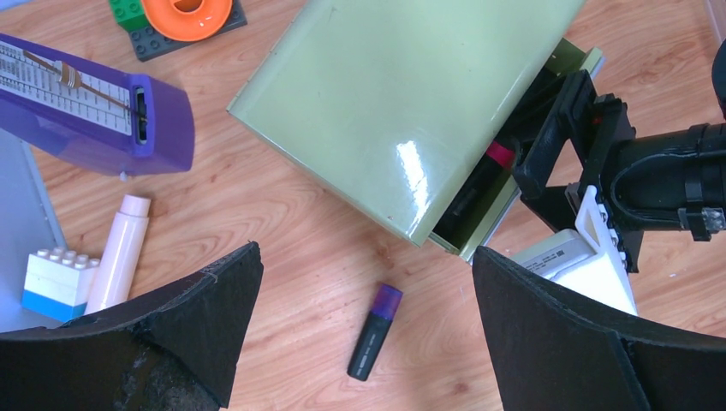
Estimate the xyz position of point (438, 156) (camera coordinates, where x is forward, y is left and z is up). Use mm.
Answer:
(233, -43, 33)

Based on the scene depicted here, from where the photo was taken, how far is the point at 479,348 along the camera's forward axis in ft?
1.355

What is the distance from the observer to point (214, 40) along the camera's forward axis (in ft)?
1.383

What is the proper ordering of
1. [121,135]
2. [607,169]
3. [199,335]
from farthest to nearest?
[121,135] > [607,169] > [199,335]

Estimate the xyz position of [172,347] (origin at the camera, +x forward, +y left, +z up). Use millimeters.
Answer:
(81, 44, -31)

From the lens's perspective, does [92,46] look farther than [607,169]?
Yes

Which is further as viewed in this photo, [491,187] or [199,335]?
[491,187]

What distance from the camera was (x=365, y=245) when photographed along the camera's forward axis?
41.5 centimetres

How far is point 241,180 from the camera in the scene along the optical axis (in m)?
0.415

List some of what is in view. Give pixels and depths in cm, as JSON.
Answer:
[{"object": "purple metronome", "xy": [86, 111], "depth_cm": 29.4}, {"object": "white-and-blue brick", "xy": [58, 278], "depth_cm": 37.2}, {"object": "pink tube", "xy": [120, 253], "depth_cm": 38.2}, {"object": "purple-capped black marker", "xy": [375, 332], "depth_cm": 39.4}]

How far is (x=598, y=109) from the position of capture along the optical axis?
240mm

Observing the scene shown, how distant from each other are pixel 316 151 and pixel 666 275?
0.437 meters

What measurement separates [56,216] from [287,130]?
1.177 feet

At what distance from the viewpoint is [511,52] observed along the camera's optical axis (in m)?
0.239

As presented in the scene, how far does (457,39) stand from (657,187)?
0.142 m

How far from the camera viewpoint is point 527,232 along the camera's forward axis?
41.9cm

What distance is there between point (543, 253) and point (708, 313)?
1.250 feet

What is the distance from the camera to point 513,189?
339 mm
